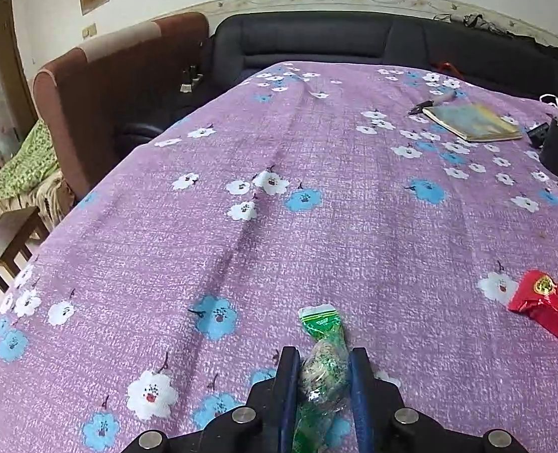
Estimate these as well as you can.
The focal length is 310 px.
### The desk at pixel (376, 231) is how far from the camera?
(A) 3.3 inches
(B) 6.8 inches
(B)

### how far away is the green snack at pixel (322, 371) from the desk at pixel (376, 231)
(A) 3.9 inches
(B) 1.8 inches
(A)

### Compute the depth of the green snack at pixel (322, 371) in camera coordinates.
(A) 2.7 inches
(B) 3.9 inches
(B)

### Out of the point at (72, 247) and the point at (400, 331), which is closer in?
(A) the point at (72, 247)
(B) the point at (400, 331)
(B)

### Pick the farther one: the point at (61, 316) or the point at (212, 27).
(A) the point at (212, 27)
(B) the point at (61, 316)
(A)

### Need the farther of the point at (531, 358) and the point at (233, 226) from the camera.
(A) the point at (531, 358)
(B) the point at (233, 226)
(B)

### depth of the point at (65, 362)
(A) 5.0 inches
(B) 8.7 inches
(A)

